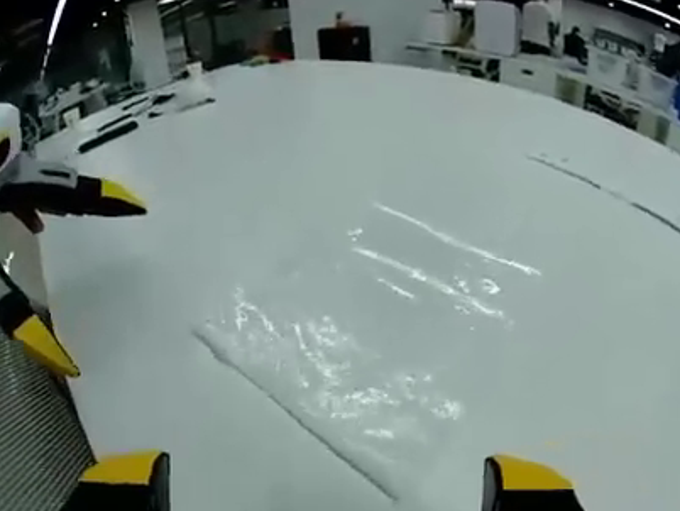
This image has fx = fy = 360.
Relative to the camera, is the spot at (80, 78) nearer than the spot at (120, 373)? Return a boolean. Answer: false
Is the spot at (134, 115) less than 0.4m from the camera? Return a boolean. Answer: false
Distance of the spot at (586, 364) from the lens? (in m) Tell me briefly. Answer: About 0.19m.
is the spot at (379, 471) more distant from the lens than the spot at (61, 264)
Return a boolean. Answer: false
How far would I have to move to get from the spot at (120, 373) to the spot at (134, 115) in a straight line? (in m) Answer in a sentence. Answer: I'd say 0.91m.
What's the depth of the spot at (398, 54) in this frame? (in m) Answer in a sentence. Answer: It's roughly 2.24m from the lens.
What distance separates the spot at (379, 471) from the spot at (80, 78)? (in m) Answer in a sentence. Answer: They're about 5.62m apart.
